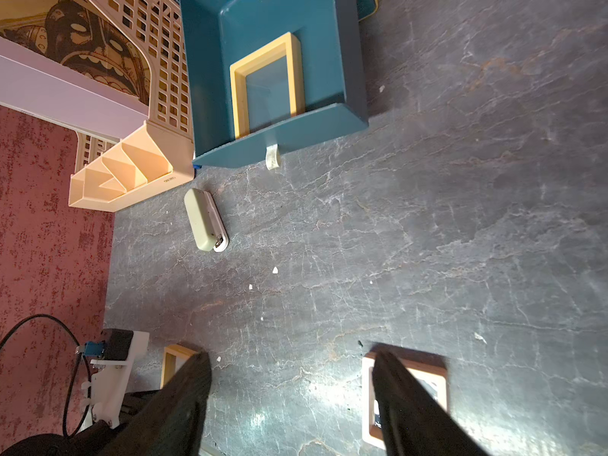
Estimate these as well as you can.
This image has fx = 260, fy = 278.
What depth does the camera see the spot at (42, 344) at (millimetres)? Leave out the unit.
526
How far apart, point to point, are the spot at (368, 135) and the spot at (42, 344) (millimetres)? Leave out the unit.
770
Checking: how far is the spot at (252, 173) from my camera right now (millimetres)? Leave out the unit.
383
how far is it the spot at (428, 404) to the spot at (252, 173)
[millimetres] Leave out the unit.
353
